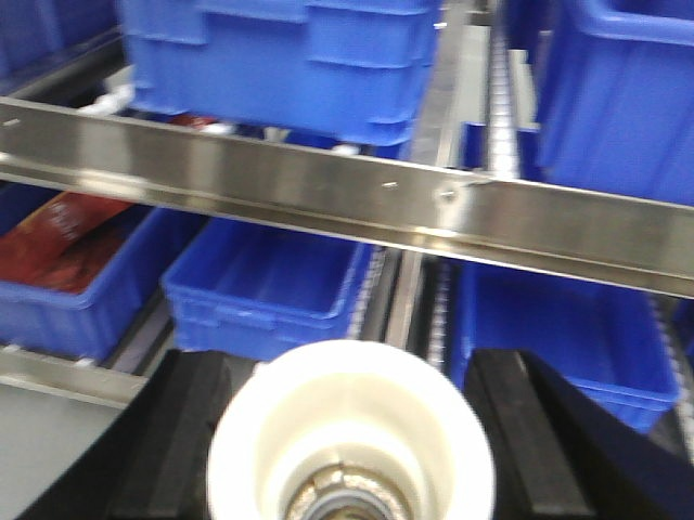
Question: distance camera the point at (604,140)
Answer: Approx. 0.479 m.

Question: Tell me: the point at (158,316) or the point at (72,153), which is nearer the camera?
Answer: The point at (72,153).

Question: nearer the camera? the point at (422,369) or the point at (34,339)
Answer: The point at (422,369).

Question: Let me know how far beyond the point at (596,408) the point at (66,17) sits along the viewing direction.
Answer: Approx. 0.624 m.

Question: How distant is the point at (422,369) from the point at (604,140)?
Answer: Approx. 0.442 m.

